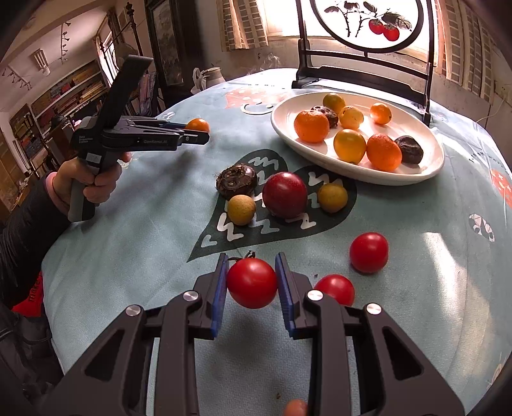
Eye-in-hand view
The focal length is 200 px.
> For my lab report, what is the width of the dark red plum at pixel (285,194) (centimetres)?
3.7
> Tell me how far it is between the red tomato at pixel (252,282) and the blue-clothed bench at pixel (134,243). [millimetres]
149
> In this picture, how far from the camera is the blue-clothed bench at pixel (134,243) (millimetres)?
178
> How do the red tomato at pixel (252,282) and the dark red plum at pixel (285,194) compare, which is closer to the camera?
red tomato
